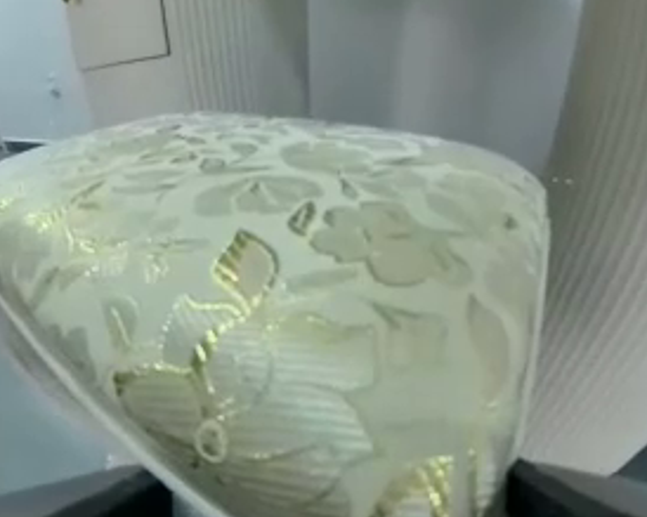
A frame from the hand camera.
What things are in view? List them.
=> Floral-patterned object, ribbed panels, dark gripper tips
am i right that the point at column 291, row 291 is further from camera than the spot at column 400, row 55
Return a boolean.
=> false
is the spot at column 135, row 371 further away than 4.6 cm from cam
Return a boolean.
=> true
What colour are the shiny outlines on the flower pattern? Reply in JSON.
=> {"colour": "gold"}
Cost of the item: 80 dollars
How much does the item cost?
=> 80 dollars
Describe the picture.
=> A close-up of a pale, rounded object with a shiny floral pattern, with dark gripper tips at the bottom edges and pale ribbed surfaces behind.
